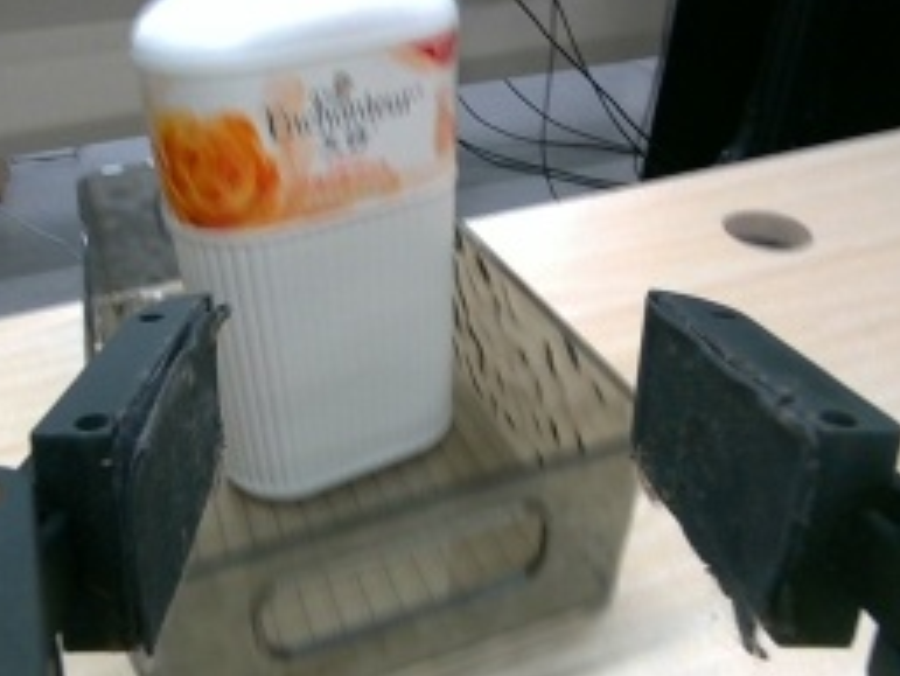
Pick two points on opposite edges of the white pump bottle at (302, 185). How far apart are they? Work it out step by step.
Actual size ~ 9.2 cm
Edge pixels: (162, 185), (453, 185)
Apparent size = 453 - 162 = 291 px
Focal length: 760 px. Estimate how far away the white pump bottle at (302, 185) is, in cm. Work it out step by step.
Depth = focal length * actual size / apparent size = 760 * 9.2 / 291 = 24.0 cm
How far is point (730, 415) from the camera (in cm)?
8.2
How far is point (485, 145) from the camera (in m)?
2.10
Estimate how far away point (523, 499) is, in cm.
20.5
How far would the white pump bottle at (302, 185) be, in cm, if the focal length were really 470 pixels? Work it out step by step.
Depth = focal length * actual size / apparent size = 470 * 9.2 / 291 = 14.9 cm
